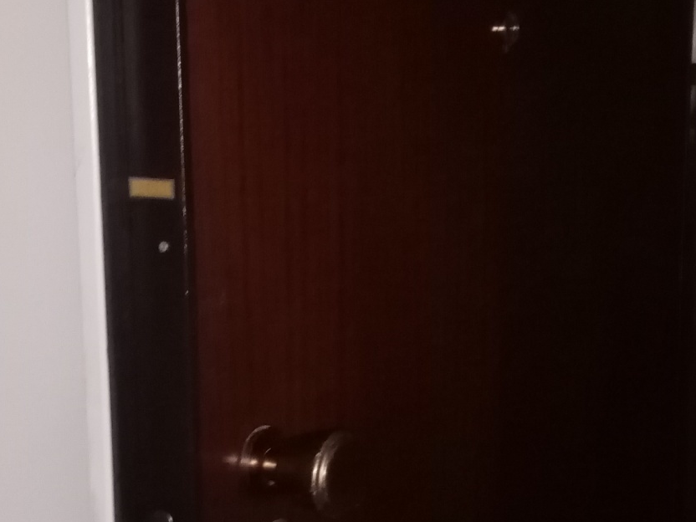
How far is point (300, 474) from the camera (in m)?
1.099
